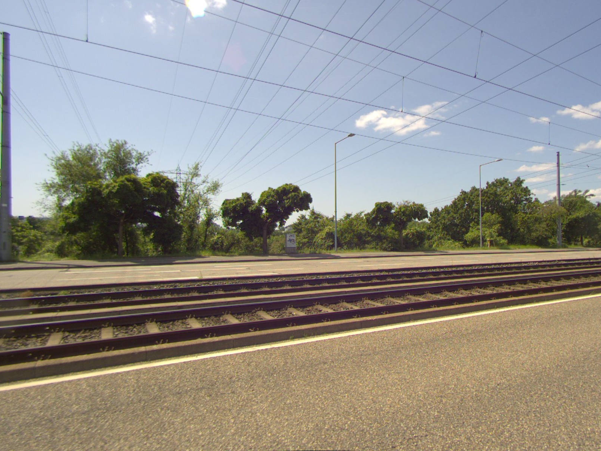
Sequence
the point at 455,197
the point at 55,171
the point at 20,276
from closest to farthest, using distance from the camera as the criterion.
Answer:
the point at 20,276 → the point at 55,171 → the point at 455,197

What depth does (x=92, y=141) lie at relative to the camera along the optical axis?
25.5 metres

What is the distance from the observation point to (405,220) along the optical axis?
33008 millimetres

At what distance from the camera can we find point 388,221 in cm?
3579

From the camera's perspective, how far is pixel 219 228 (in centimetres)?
3003

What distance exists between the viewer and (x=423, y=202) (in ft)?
107

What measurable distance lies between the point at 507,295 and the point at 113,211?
891 inches

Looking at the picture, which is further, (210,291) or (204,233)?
(204,233)

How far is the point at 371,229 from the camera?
1263 inches

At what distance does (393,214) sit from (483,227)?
15.1m

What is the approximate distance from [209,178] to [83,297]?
18.5 metres

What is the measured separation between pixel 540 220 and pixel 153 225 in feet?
137

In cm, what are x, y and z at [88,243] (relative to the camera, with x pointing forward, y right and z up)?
(2390, -1322, -110)

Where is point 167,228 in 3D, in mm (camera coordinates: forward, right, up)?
(24076, -8456, -191)

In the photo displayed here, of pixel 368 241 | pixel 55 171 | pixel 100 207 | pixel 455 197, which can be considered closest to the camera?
pixel 100 207

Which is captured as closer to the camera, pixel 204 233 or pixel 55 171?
pixel 55 171

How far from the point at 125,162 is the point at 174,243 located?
20.1 feet

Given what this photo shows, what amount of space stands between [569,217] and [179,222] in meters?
48.2

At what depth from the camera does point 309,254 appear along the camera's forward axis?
79.4 feet

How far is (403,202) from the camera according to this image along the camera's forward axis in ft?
103

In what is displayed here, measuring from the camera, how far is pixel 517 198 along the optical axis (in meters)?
45.5

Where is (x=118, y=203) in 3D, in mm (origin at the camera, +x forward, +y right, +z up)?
(21144, -10078, 1140)

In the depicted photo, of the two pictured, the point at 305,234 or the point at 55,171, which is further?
the point at 305,234
